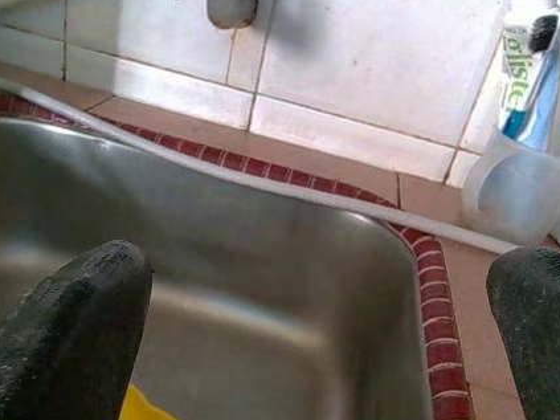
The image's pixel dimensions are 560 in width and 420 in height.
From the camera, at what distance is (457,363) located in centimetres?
27.8

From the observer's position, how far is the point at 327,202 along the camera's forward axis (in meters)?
0.419

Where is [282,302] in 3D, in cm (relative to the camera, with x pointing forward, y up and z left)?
(46.7, -8.2, -0.2)

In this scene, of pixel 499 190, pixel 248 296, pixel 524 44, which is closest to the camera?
pixel 524 44

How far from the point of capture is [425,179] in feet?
1.651

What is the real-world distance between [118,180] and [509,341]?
1.323 feet

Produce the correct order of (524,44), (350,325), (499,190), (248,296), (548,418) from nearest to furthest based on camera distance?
(548,418) → (524,44) → (499,190) → (350,325) → (248,296)

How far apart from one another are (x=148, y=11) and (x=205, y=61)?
0.066 m

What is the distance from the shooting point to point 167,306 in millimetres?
472

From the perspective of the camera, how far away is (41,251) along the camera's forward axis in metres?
0.478

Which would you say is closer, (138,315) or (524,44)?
(138,315)

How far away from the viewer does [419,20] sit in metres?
0.455

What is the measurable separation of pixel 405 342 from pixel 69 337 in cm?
29.3

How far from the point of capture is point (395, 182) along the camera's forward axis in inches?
18.85

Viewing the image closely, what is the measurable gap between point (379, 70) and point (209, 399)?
31.2 cm

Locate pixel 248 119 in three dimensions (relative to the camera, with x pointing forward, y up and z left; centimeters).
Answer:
(51.1, 8.5, 3.1)

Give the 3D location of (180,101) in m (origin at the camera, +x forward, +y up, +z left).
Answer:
(0.513, 0.104, 0.096)

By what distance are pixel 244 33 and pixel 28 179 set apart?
0.750 feet

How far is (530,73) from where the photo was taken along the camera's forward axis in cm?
35.8

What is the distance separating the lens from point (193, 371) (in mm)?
420

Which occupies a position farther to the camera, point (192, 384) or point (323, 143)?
point (323, 143)

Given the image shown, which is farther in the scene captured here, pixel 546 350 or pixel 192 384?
pixel 192 384

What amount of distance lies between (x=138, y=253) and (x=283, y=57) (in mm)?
413
